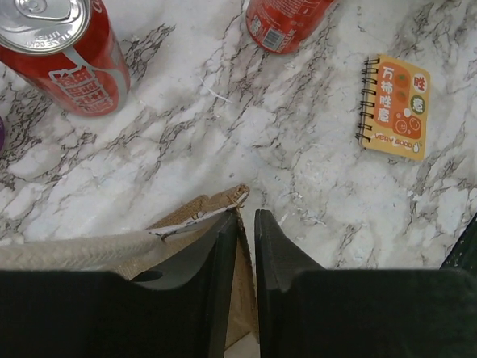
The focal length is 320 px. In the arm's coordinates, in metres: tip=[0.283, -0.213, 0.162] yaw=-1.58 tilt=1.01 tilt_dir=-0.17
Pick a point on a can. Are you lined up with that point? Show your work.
Can: at (58, 40)
Spot straight below the gripper: (211, 215)
Gap right in the image: about -0.095 m
Gap up in the image: about 0.091 m
Image right, in the arm's axes = (cos(yaw), sin(yaw)) = (cos(-1.58), sin(-1.58)) = (-0.009, -1.000)
Image up, in the arm's axes = (-sin(yaw), cos(yaw)) = (1.000, -0.009)
Move = gap right * image right + gap up * image up = -0.095 * (-0.009, -1.000) + 0.091 * (1.000, -0.009) = (0.092, 0.094) m
Goal = tip + move = (0.283, -0.213) + (0.092, 0.094) = (0.375, -0.119) m
Length of the move = sqrt(0.092^2 + 0.094^2) = 0.132 m
Lined up (within 0.02 m)? 0.132 >= 0.02, so no
